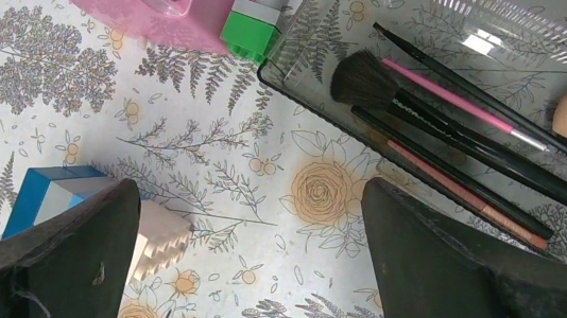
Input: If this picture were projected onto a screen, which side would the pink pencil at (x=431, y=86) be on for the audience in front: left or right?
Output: right
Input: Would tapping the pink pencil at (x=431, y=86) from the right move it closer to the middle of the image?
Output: yes
